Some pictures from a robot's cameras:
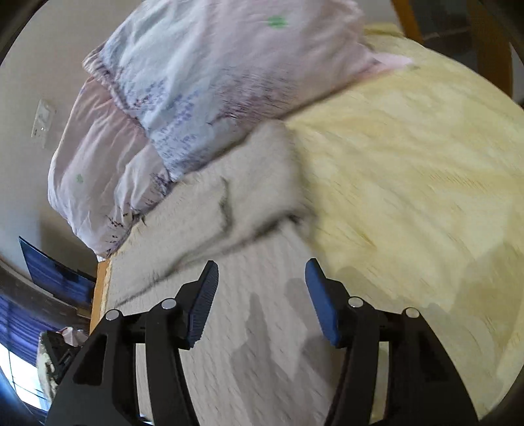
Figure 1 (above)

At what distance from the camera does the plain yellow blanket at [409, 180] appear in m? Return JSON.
{"value_m": 0.130}
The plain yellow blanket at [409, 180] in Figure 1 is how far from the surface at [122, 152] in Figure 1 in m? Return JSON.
{"value_m": 0.477}
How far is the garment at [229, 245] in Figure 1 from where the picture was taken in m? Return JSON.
{"value_m": 0.204}
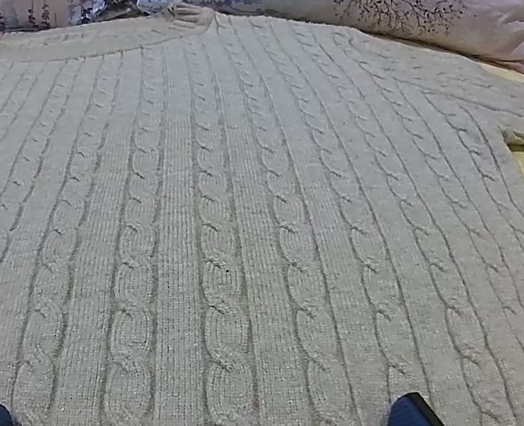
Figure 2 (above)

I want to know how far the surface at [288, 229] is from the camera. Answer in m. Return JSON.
{"value_m": 0.161}
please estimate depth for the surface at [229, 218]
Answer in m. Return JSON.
{"value_m": 0.163}
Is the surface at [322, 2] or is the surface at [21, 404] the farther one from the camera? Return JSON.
{"value": "surface at [322, 2]"}
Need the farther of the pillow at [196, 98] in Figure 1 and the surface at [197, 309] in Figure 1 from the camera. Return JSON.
{"value": "pillow at [196, 98] in Figure 1"}
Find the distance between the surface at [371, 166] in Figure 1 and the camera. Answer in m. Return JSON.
{"value_m": 0.158}
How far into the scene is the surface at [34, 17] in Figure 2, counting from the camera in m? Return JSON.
{"value_m": 0.357}
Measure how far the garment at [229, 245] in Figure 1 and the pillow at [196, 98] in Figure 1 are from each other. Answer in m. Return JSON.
{"value_m": 0.211}
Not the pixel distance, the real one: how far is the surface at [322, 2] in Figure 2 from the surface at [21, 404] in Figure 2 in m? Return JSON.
{"value_m": 0.366}
